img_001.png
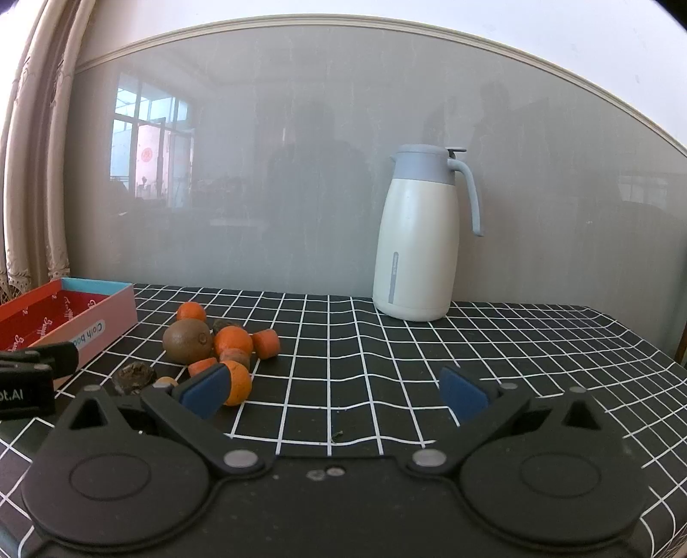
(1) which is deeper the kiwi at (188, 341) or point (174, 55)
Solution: Point (174, 55)
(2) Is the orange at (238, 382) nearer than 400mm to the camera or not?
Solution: Yes
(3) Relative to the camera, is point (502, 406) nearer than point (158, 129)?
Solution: Yes
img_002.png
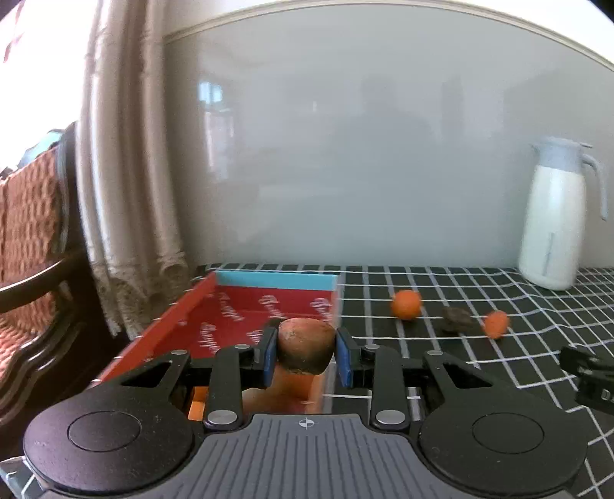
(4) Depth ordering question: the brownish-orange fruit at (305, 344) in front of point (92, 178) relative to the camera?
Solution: Yes
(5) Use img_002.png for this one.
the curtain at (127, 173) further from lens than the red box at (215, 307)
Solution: Yes
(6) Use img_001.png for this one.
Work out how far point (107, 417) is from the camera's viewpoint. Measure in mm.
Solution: 60mm
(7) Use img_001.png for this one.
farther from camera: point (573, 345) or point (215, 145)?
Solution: Point (215, 145)
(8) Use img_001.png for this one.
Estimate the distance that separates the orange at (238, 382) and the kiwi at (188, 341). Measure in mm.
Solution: 80mm
